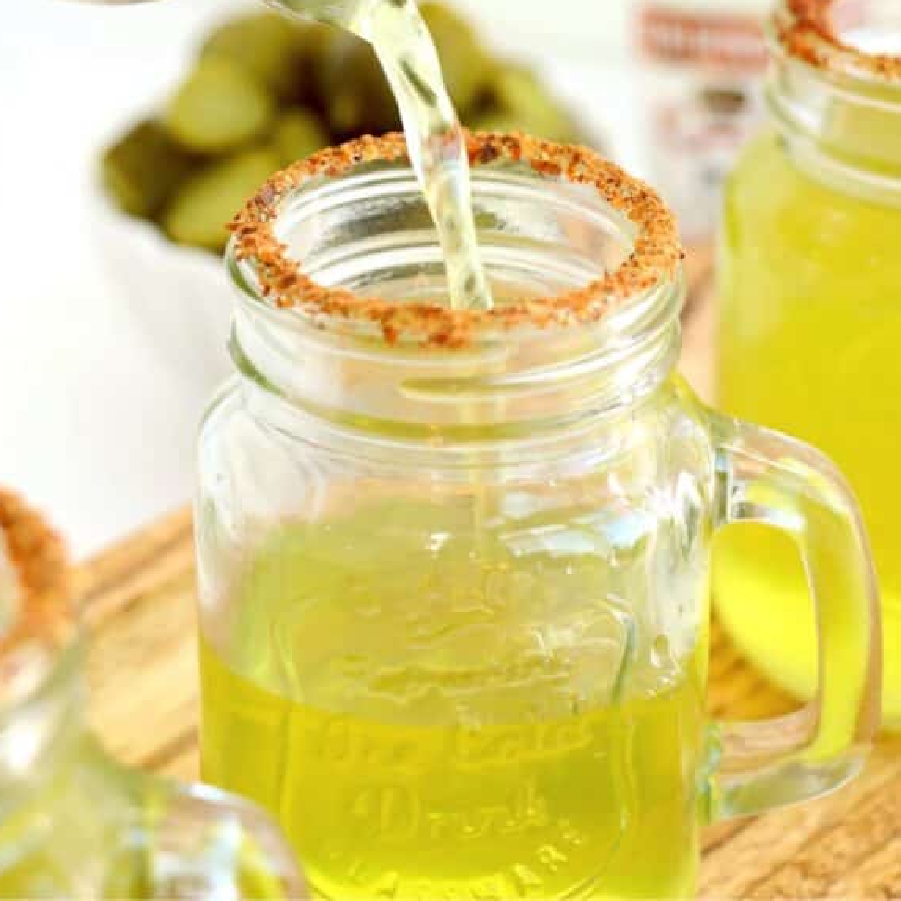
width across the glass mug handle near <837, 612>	31 millimeters
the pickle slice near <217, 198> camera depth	900 millimeters
